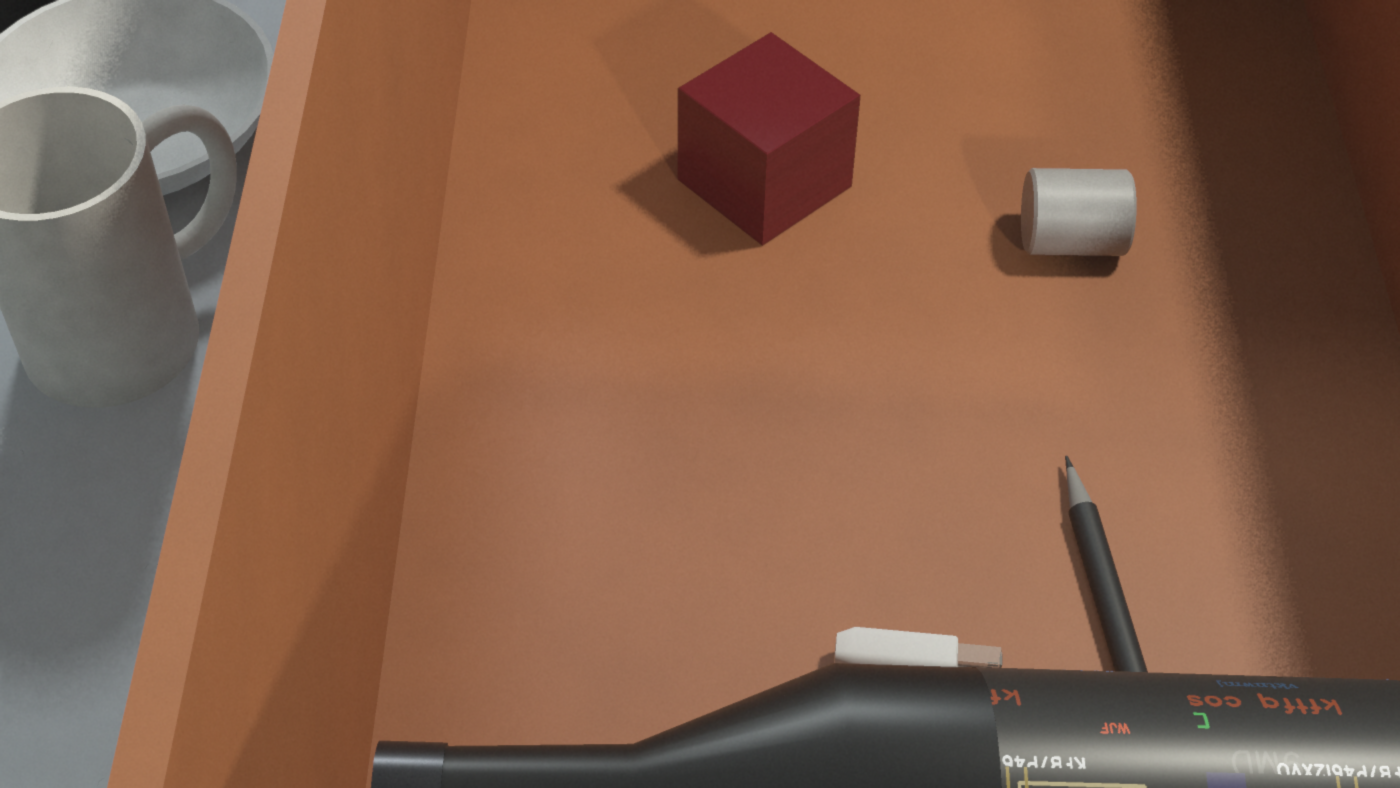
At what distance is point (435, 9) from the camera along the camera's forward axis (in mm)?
769

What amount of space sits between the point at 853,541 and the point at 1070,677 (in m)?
0.207

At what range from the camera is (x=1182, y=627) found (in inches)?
26.57

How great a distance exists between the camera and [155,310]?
71.7cm

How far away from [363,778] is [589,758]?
0.166 m

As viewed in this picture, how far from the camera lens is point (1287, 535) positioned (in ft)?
2.297

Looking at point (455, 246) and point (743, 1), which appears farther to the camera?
point (743, 1)

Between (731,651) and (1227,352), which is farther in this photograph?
(1227,352)

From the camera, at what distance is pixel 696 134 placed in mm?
781

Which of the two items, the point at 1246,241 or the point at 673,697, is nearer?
the point at 673,697

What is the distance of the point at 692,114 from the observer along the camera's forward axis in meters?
0.776

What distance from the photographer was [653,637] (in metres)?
0.670

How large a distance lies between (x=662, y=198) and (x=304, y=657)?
327 millimetres

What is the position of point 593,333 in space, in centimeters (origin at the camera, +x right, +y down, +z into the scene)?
(-4.1, -2.3, 75.8)

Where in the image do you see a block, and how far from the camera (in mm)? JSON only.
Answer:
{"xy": [767, 137], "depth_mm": 755}

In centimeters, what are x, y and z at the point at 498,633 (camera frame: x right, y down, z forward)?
(-6.9, 8.2, 67.1)

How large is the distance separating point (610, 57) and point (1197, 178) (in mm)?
257

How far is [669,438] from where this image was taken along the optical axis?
0.726m
